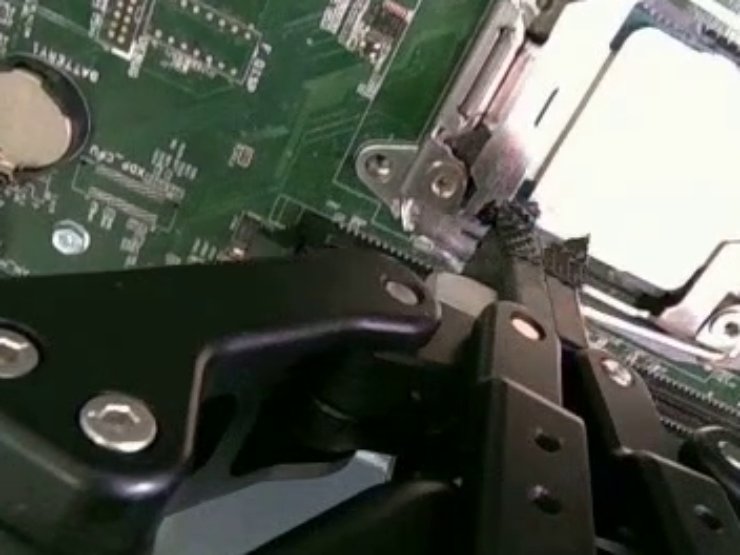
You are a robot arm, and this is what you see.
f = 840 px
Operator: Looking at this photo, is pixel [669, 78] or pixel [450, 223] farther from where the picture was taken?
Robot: Pixel [450, 223]
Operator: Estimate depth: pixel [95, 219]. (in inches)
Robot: 7.3 in
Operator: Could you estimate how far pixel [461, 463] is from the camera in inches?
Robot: 3.6 in
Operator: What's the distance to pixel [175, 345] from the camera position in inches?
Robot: 3.4 in
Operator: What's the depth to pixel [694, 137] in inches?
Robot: 6.0 in
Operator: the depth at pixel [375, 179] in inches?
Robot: 6.7 in
